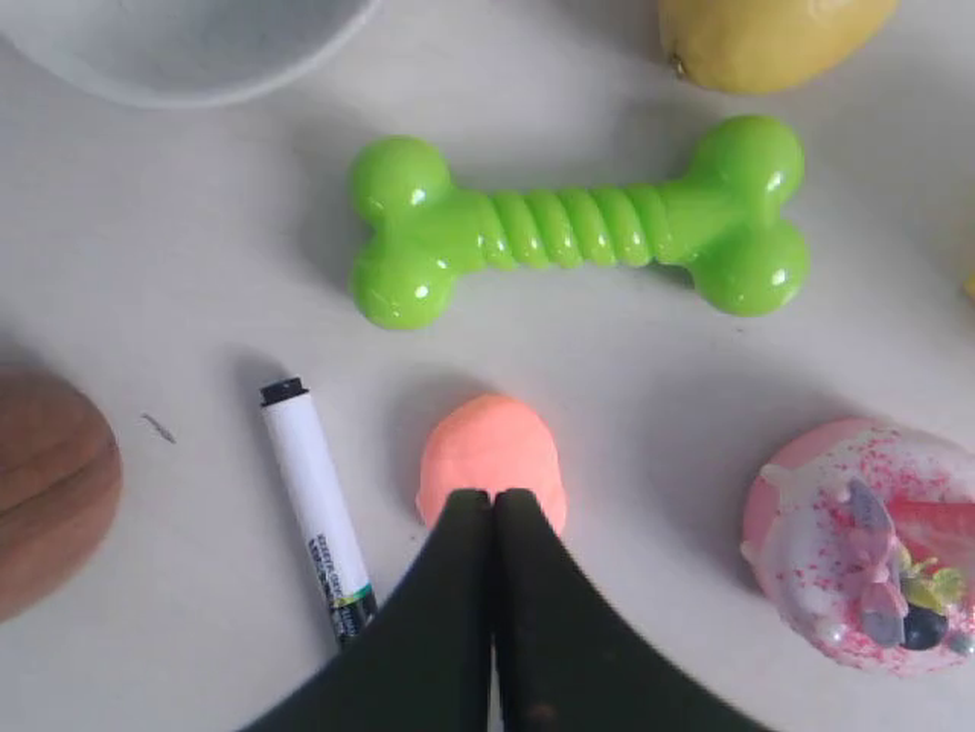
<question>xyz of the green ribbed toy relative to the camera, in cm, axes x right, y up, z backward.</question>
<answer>(6.3, 3.2, -21.2)</answer>
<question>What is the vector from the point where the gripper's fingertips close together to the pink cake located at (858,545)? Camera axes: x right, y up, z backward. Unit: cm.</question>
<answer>(9.3, -1.9, -7.1)</answer>
